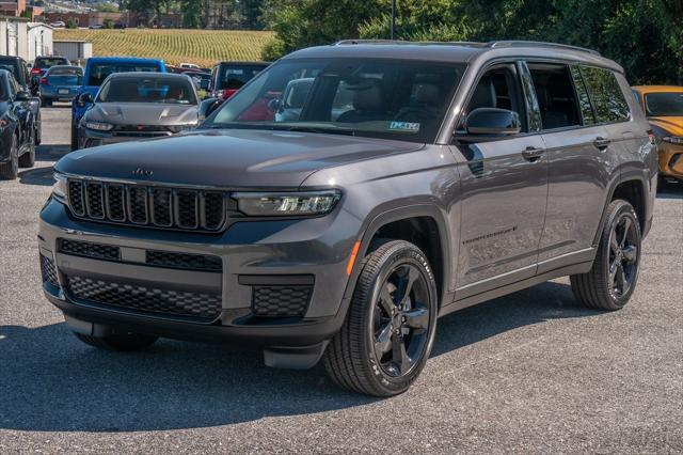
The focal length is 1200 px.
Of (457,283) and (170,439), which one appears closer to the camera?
(170,439)

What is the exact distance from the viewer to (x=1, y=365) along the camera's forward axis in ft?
21.0

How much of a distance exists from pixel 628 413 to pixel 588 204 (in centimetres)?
230

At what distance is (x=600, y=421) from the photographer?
5.68 meters

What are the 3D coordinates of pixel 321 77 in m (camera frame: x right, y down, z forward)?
(-0.12, -0.89, 7.10)

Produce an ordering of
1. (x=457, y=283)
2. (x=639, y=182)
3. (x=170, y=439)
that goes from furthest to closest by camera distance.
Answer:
(x=639, y=182), (x=457, y=283), (x=170, y=439)

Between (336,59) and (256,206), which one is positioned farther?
(336,59)

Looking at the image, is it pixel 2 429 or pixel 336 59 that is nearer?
pixel 2 429

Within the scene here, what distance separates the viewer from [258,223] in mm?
5430

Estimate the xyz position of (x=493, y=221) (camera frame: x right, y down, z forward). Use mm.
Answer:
(853, -33, 6727)

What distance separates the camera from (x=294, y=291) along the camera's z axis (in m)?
5.45

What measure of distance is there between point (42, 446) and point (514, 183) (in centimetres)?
316

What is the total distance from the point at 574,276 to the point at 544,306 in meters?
0.36

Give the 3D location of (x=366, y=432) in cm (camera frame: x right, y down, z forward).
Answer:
(11, 92, 538)

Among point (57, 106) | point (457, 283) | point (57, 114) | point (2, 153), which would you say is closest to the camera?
point (457, 283)

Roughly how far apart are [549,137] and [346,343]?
94.3 inches

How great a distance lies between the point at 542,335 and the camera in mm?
7605

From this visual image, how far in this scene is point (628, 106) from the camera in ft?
29.0

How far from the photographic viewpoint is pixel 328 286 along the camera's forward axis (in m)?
5.47

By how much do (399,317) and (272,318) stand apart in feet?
2.62

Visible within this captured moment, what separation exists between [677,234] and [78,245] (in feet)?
27.7

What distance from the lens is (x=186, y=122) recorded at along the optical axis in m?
16.5

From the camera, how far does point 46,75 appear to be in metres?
44.9
